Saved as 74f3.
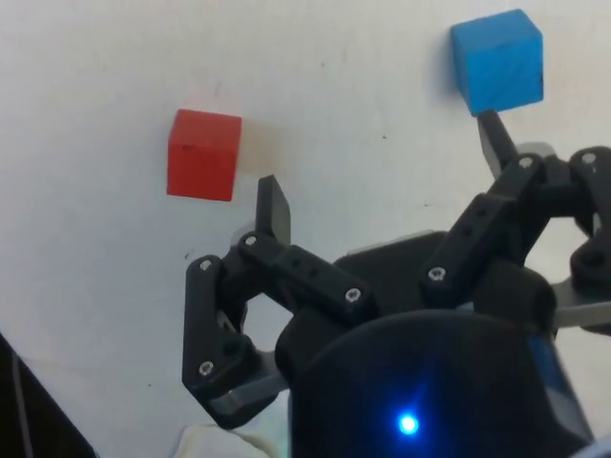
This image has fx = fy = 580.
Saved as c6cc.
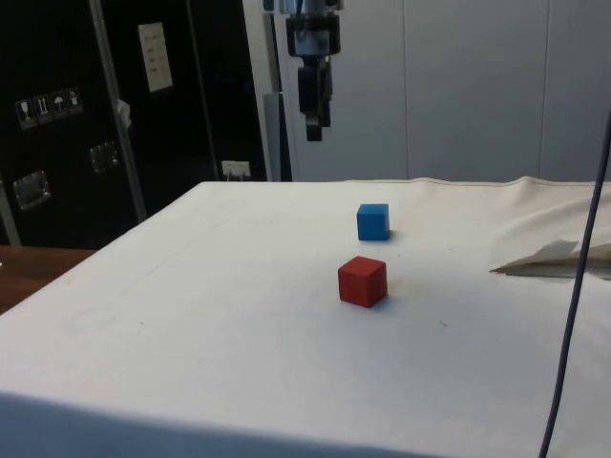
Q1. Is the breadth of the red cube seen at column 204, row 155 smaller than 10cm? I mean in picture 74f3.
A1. yes

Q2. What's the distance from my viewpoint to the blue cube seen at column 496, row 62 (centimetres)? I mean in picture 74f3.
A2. 38.4

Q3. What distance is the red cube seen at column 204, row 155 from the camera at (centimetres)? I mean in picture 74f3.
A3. 42.5

